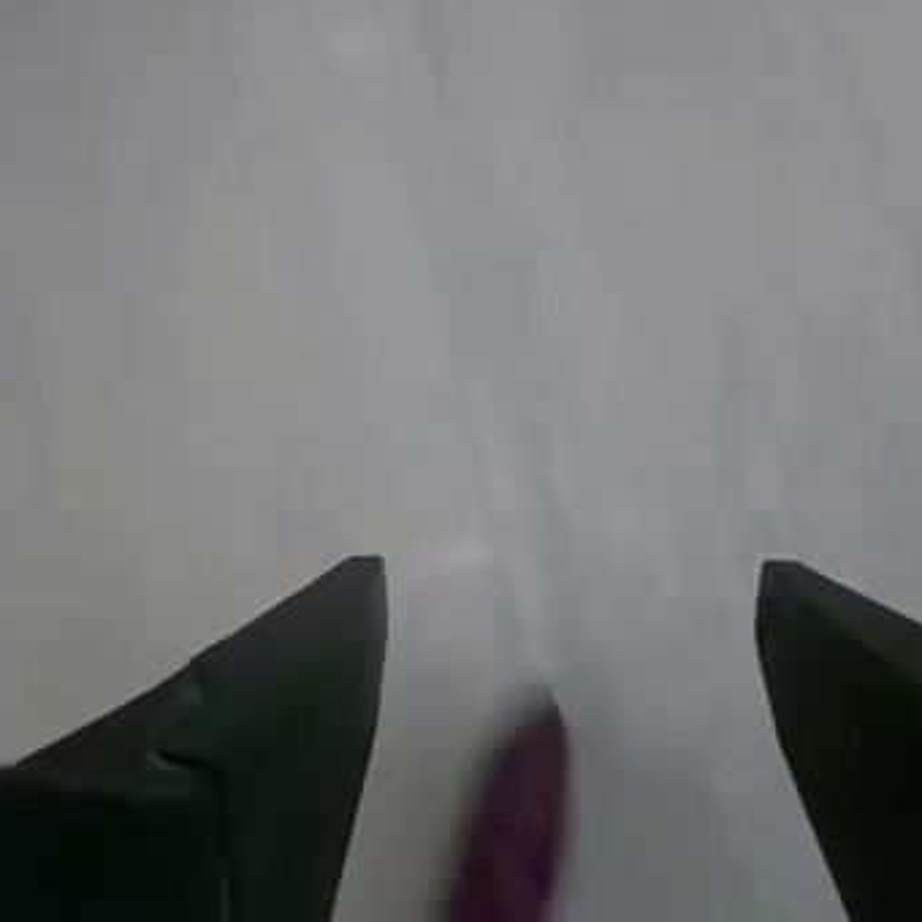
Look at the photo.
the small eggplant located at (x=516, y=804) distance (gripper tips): 2 in
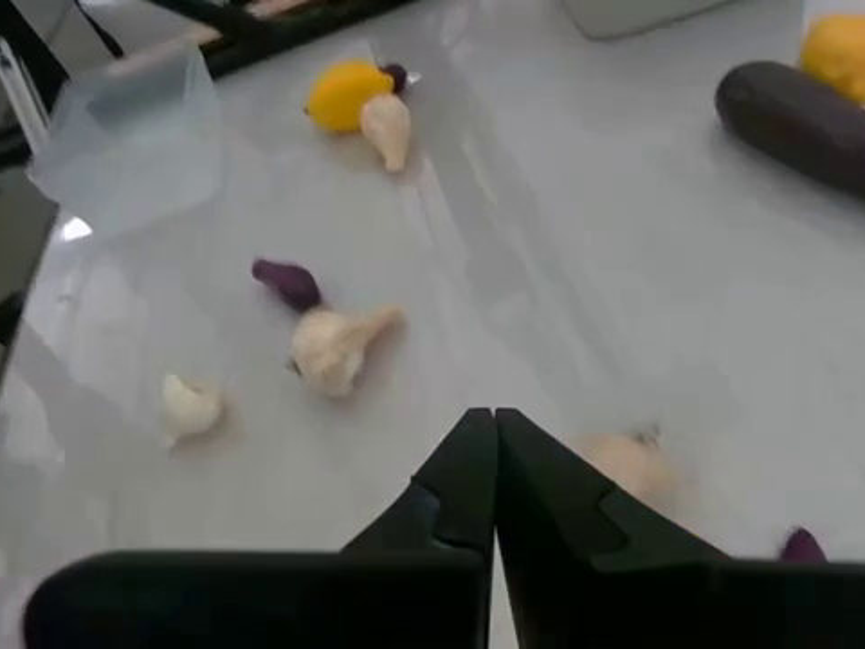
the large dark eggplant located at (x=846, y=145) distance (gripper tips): 12 in
